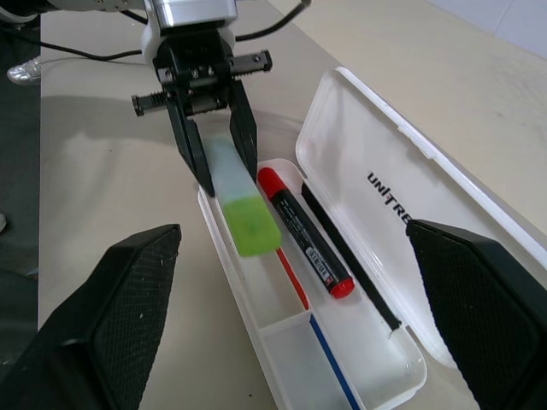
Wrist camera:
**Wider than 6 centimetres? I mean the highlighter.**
nope

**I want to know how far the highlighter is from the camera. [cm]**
20.7 centimetres

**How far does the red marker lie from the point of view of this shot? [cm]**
24.5 centimetres

